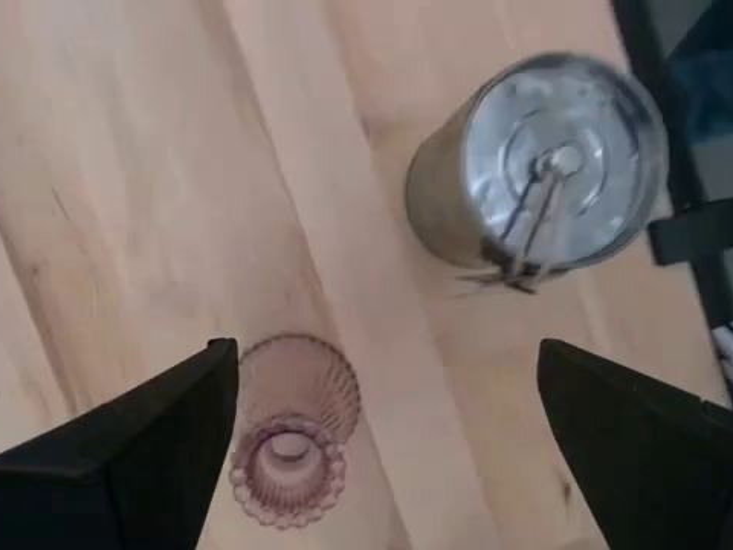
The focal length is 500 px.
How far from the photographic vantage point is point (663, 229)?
0.274m

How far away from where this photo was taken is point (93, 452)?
2.32 inches

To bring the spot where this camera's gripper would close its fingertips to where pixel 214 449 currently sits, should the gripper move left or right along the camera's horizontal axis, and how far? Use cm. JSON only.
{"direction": "left", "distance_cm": 3.4}

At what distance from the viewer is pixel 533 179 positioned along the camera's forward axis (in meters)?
0.179

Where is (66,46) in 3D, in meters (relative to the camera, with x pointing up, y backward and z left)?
(0.111, -0.234, 0.146)

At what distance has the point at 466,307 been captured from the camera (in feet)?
0.876

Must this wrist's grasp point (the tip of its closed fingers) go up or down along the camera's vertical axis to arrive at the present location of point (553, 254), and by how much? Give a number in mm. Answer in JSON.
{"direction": "up", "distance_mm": 27}

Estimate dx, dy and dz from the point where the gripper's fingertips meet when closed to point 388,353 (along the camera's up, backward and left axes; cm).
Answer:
(-2.1, -15.2, -0.5)

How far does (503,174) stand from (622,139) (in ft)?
0.150

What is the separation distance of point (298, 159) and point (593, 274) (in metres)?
0.172

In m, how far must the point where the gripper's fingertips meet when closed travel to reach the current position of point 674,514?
0.056

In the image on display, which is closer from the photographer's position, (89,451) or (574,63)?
(89,451)

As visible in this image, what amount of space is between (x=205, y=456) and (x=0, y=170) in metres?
0.224

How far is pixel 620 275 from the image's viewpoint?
278 mm

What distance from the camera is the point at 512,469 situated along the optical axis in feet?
0.896

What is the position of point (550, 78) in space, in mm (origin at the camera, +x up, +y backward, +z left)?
(69, -177, -65)

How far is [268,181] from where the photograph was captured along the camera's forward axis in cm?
25.0

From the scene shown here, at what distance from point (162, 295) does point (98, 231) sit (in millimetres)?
44

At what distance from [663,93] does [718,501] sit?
0.280m

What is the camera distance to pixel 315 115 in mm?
253

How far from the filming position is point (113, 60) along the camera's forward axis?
23.8cm

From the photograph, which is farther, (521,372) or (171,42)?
(521,372)

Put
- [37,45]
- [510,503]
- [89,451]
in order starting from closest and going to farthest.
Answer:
1. [89,451]
2. [37,45]
3. [510,503]

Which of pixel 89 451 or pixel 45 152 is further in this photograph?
pixel 45 152

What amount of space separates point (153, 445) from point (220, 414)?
0.99 inches

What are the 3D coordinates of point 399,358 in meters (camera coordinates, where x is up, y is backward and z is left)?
(-0.044, -0.263, -0.017)

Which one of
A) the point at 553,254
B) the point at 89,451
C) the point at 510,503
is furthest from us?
the point at 510,503
